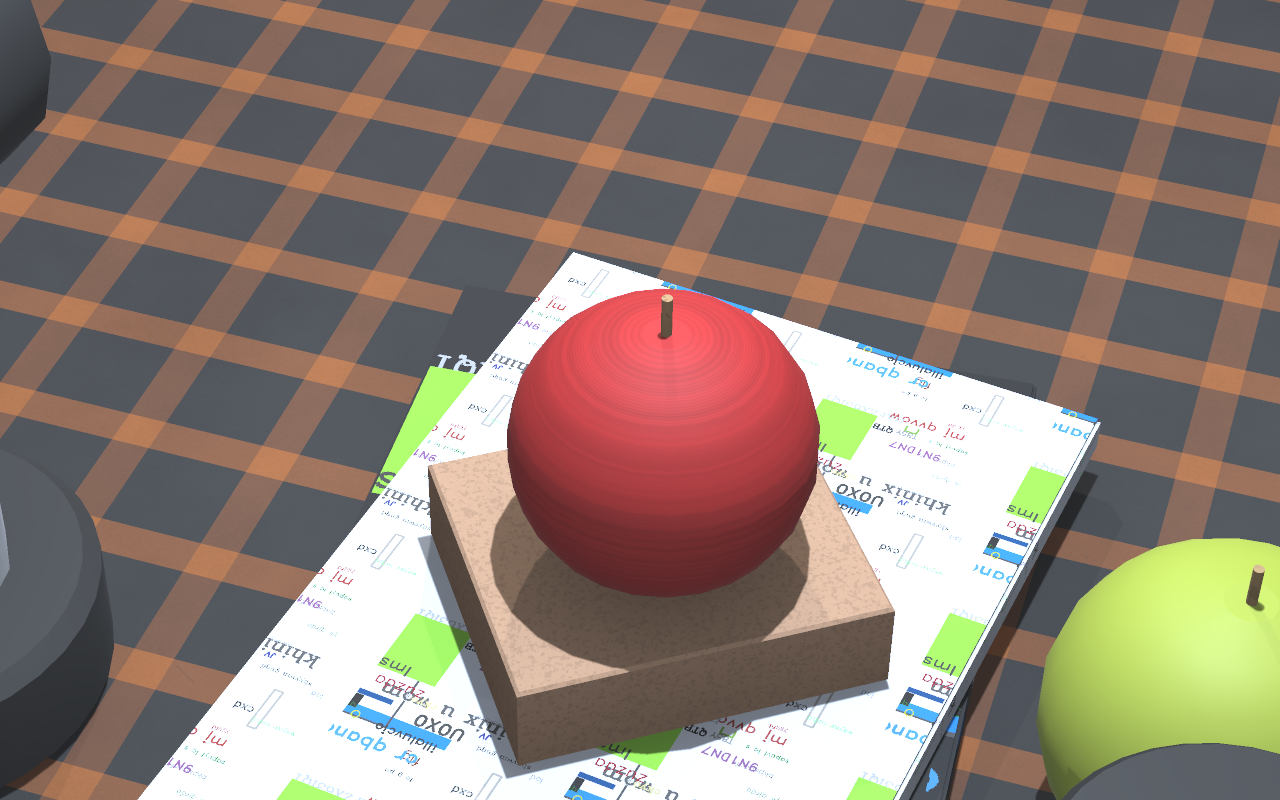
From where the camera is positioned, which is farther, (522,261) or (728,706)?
(522,261)

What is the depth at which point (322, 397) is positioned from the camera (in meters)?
0.771

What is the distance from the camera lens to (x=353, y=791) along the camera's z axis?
642 mm

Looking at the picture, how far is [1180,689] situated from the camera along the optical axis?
0.602 metres

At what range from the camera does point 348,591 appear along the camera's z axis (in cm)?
68.8

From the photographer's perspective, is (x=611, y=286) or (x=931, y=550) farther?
(x=611, y=286)

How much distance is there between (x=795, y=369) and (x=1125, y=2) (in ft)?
1.087

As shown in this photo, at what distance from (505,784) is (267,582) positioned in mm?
107

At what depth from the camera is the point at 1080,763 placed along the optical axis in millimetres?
618

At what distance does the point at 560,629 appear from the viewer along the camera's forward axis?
0.646 meters

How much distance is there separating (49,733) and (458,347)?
0.166 meters

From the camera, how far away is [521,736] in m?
0.641

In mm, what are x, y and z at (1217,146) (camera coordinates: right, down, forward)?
(175, -77, 861)

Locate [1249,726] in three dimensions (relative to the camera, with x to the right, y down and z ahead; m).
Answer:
(0.128, 0.069, 0.597)

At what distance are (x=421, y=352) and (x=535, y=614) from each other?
0.505 feet

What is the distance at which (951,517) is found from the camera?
0.710 meters

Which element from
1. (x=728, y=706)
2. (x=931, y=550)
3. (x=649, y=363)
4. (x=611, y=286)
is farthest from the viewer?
(x=611, y=286)

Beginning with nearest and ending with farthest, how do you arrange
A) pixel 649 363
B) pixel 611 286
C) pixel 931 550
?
pixel 649 363 → pixel 931 550 → pixel 611 286

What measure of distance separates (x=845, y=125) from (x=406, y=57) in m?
0.140

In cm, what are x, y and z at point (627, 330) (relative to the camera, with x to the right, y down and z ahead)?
(-0.3, -1.5, 62.5)

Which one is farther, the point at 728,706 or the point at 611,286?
the point at 611,286

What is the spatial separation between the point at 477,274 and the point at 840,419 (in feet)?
0.426

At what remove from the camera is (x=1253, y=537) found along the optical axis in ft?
2.415
